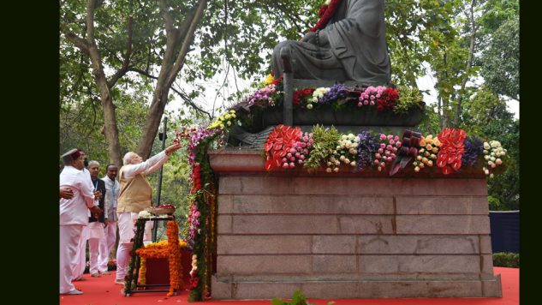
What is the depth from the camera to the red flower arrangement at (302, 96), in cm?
741.4
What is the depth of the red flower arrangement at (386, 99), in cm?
732.8
